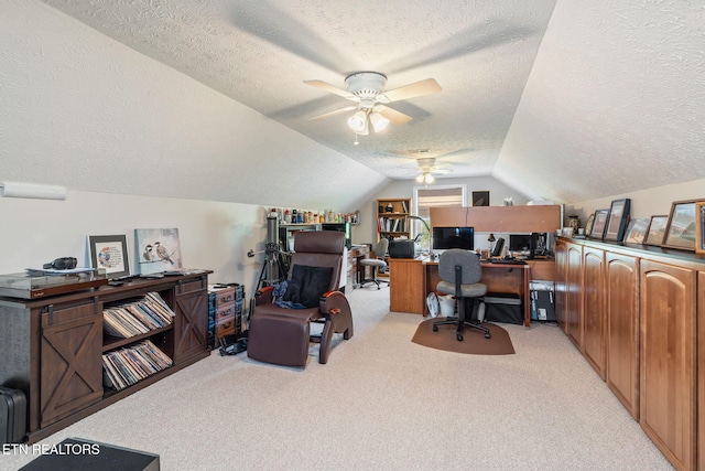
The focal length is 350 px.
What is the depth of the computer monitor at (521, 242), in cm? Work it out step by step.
Endpoints: (509, 242), (531, 242)
True span: about 30.8 cm
Apparent span = 531 - 509 = 22 px
Depth = focal length * true span / apparent span = 350 * 30.8 / 22 = 490.0 cm
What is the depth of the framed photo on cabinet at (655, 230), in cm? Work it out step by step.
Endpoints: (660, 215), (652, 245)
True span: about 22.4 cm
Apparent span = sqrt((660 - 652)^2 + (245 - 215)^2) = 31 px
Depth = focal length * true span / apparent span = 350 * 22.4 / 31 = 252.9 cm
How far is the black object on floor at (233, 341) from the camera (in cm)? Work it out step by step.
Endpoints: (218, 349), (247, 341)
True span: about 30.0 cm
Apparent span = sqrt((247 - 218)^2 + (349 - 341)^2) = 30 px
Depth = focal length * true span / apparent span = 350 * 30.0 / 30 = 350.0 cm
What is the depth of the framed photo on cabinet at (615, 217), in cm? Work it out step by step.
Endpoints: (623, 198), (614, 241)
True span: about 39.1 cm
Apparent span = sqrt((623 - 614)^2 + (241 - 198)^2) = 44 px
Depth = focal length * true span / apparent span = 350 * 39.1 / 44 = 311.0 cm
